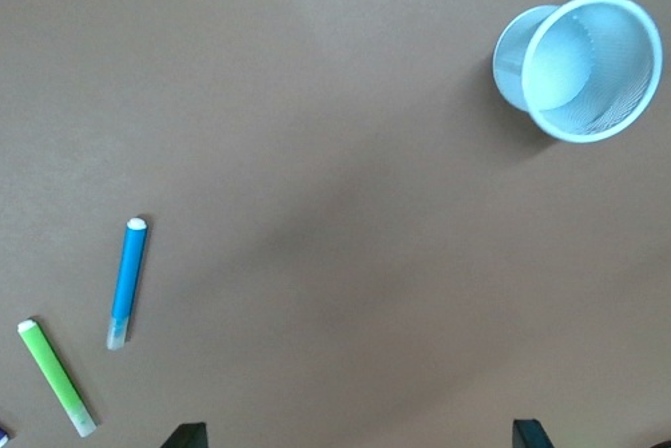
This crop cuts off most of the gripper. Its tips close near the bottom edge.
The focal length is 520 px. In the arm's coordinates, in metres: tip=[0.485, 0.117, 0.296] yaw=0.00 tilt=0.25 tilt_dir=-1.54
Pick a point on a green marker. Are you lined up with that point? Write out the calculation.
Green marker: at (31, 332)
Where the gripper would land: (374, 184)
Offset right in the image ≈ -0.318 m
Offset up in the image ≈ -0.129 m
Image right, in the arm's axes = (cos(yaw), sin(yaw)) = (cos(0.00), sin(0.00)) = (1.000, 0.000)
Image up, in the arm's axes = (-sin(yaw), cos(yaw)) = (0.000, 1.000)
Move = offset right · image right + offset up · image up = -0.318 · (1.000, 0.000) + (-0.129) · (0.000, 1.000) = (-0.318, -0.129) m
New position = tip + move = (0.485, 0.117) + (-0.318, -0.129) = (0.167, -0.012) m
Distance to move = √((-0.318)² + (-0.129)²) = 0.343 m
Lined up (within 0.02 m)? 0.343 ≥ 0.02, so no
